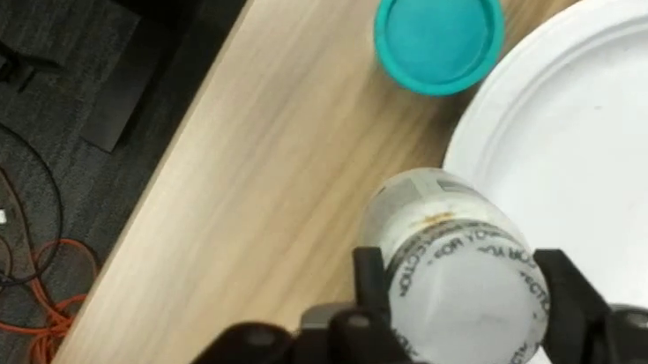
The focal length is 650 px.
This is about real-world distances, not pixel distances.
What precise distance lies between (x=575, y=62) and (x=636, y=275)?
0.115 meters

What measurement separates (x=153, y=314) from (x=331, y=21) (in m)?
0.164

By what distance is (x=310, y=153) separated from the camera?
0.309 meters

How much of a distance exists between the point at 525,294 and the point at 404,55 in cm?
13.0

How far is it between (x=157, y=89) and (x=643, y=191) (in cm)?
117.2

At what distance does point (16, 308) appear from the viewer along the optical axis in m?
1.399

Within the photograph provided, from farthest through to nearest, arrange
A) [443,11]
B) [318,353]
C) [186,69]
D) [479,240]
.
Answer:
[186,69] > [443,11] > [479,240] > [318,353]

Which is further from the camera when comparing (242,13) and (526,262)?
(242,13)

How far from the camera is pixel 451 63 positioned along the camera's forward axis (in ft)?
0.841

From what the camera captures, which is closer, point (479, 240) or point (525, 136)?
point (479, 240)

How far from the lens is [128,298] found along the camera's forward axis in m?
0.314

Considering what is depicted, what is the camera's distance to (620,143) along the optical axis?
311 millimetres

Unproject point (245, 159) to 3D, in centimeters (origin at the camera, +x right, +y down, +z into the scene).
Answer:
(-3.7, -1.0, 30.8)

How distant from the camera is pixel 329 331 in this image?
123mm

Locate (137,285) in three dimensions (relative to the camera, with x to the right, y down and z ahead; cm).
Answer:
(-9.0, 5.0, 31.4)

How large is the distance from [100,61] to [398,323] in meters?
1.315

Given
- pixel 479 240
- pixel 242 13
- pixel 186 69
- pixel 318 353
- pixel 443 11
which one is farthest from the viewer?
pixel 186 69

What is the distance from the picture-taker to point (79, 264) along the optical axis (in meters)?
1.395

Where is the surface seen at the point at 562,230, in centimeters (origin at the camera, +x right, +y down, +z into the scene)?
(11.9, 2.4, 31.7)

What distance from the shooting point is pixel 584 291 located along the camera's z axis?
0.454ft

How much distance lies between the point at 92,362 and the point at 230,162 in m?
0.120

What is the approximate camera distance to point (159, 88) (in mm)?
1357

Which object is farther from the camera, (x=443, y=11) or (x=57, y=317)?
(x=57, y=317)
